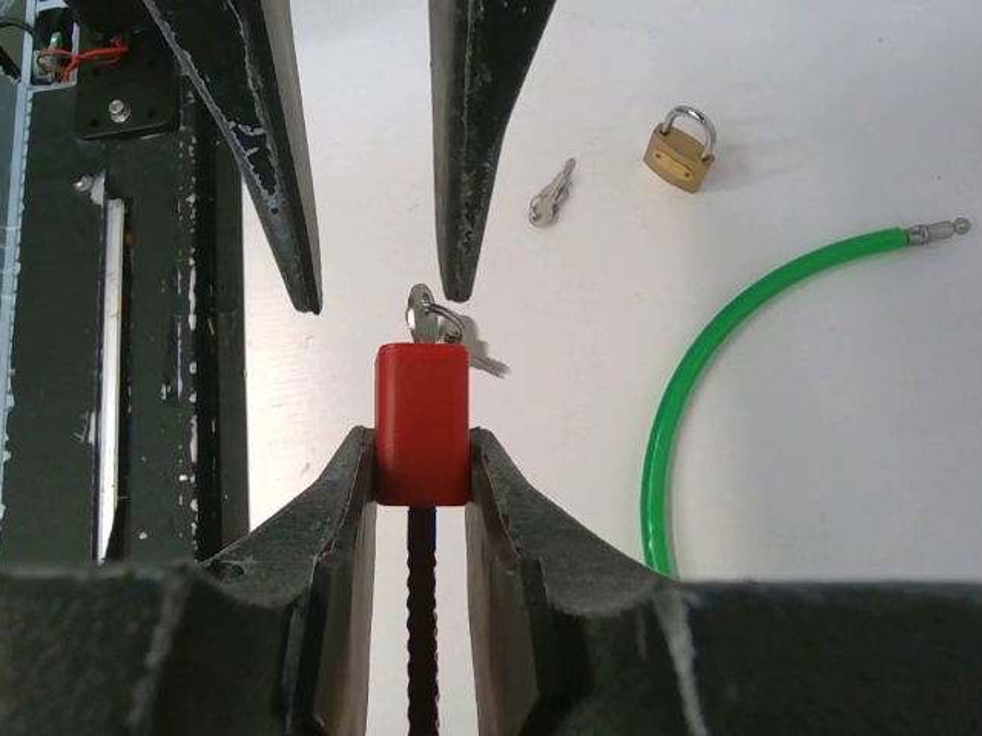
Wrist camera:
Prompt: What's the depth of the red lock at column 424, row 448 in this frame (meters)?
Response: 0.121 m.

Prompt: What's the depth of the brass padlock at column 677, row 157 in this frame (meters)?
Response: 0.368 m.

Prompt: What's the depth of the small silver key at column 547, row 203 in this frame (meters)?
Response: 0.390 m.

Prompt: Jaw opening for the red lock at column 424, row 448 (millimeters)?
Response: 17 mm.

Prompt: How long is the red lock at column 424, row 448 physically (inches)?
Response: 1.2 in.

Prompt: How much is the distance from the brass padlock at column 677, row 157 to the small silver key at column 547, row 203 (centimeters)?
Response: 7.6 cm.

